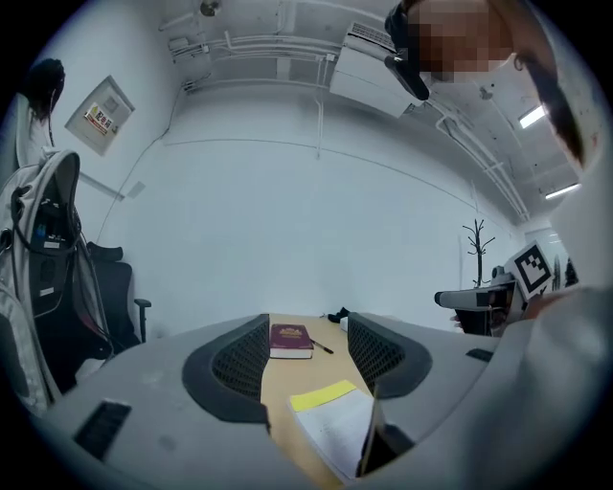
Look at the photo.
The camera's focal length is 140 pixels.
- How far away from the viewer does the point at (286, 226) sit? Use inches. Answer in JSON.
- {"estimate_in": 38.8}
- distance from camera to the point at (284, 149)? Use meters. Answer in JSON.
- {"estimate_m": 1.076}
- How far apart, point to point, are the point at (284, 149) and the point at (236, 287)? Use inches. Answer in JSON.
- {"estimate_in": 44.6}
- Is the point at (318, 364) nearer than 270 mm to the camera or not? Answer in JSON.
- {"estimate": false}
